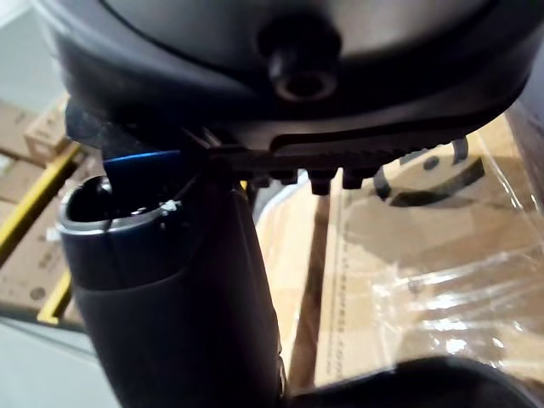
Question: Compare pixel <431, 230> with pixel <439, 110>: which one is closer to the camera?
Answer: Pixel <439, 110>

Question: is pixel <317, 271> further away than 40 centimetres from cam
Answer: No

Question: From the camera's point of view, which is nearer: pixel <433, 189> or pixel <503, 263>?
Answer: Pixel <503, 263>

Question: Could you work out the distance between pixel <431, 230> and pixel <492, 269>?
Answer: 3.5 centimetres

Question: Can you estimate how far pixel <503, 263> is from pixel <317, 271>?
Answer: 11.7 centimetres

